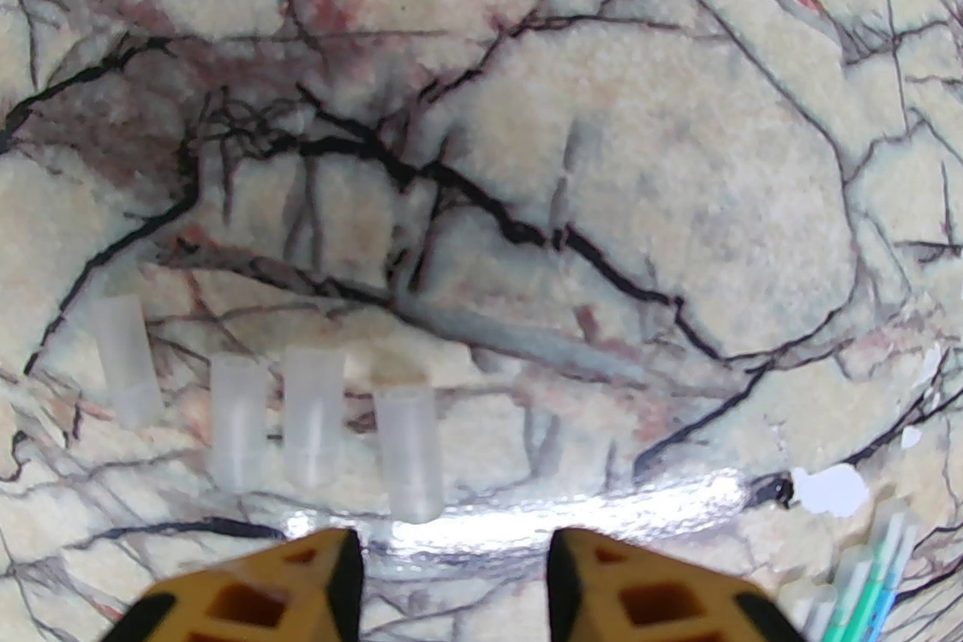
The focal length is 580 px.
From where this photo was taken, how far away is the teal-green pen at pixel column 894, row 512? about 160 millimetres
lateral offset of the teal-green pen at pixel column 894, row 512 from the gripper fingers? 185 millimetres right
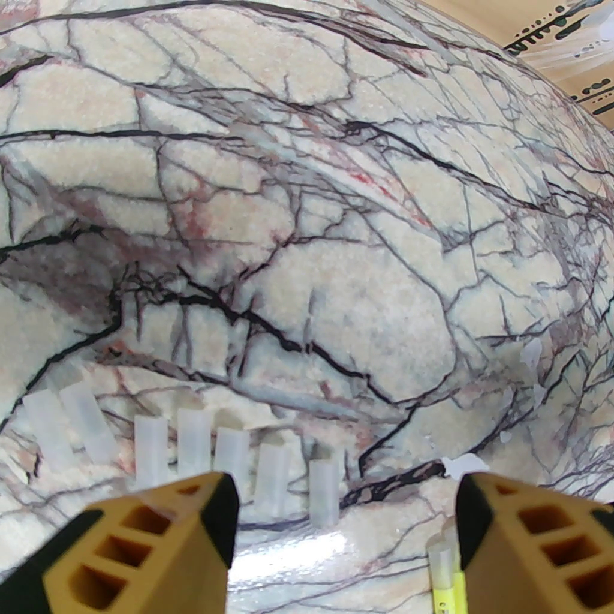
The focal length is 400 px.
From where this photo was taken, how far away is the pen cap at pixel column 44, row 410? about 131 millimetres
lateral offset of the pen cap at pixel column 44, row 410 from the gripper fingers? 129 millimetres left
